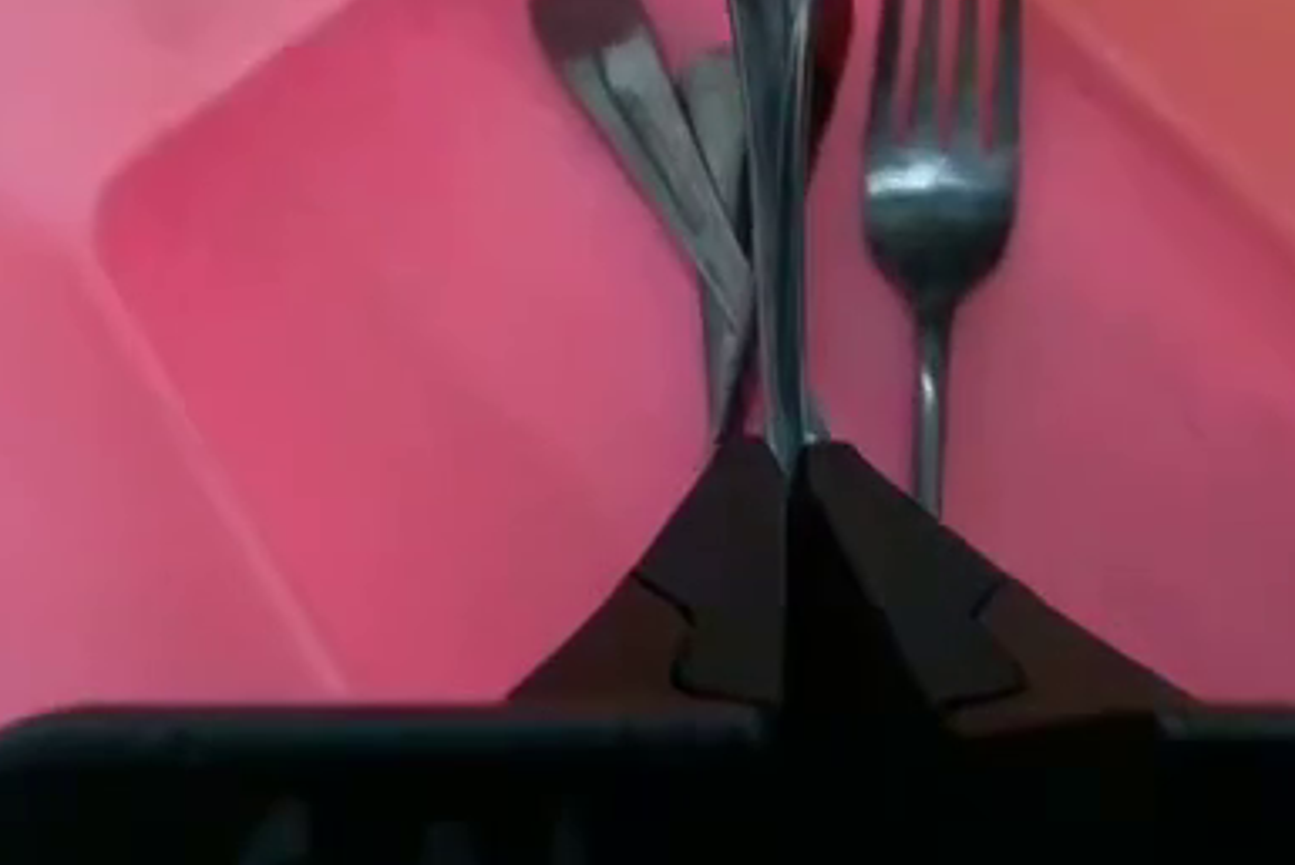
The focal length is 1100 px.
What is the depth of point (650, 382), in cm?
18.0
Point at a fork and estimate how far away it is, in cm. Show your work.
Location: (943, 149)
Endpoints: (866, 193), (1014, 200)
Size in pixels = √((1014 − 866)² + (200 − 193)²) = 148 px
Real size ≈ 2.3 cm
Distance = focal length × real size / size in pixels = 1100 × 2.3 / 148 = 17.1 cm
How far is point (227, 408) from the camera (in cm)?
19.2
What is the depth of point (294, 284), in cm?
19.7
